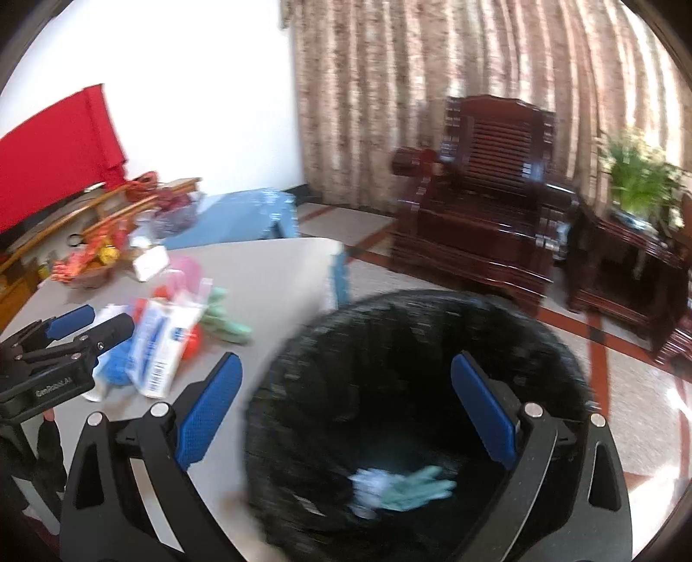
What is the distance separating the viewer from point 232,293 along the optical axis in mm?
407

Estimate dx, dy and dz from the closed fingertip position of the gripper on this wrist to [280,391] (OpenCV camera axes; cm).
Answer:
(-6.4, 6.4, 9.9)

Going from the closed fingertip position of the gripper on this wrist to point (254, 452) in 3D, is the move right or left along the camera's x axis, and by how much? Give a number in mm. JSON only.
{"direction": "left", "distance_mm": 73}

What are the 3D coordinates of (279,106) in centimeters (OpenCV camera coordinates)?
(-64.5, -167.0, 204.2)

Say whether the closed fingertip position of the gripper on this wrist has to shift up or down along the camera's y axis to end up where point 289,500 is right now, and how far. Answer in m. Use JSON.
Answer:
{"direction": "down", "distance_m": 0.120}

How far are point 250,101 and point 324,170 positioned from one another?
0.964 metres

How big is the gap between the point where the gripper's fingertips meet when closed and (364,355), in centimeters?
20.5

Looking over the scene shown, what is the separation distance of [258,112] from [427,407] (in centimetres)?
248.5

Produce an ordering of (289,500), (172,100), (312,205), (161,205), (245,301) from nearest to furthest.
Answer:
(289,500), (245,301), (161,205), (172,100), (312,205)

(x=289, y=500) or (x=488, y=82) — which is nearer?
(x=289, y=500)

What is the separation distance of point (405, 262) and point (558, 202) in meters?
0.784

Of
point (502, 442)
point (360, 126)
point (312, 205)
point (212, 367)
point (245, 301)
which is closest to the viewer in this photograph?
point (502, 442)

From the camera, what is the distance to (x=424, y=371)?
1.136 feet

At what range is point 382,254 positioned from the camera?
1.533 meters

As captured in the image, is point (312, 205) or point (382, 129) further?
point (312, 205)

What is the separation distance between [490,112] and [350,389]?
1.674 metres

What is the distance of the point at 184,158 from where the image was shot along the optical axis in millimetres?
1555

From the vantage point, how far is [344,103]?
1.830 metres

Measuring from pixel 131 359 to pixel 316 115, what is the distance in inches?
97.57

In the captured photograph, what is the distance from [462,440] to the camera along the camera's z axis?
32.9 centimetres

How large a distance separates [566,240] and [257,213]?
174.6cm

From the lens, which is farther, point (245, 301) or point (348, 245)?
point (348, 245)

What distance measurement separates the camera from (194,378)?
0.864 ft

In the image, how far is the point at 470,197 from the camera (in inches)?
52.57

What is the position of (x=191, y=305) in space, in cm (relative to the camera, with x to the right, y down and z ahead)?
(-17.3, 2.4, 25.8)

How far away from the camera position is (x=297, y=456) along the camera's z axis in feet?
0.710

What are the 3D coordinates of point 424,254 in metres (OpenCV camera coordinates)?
(0.359, -0.134, 1.201)
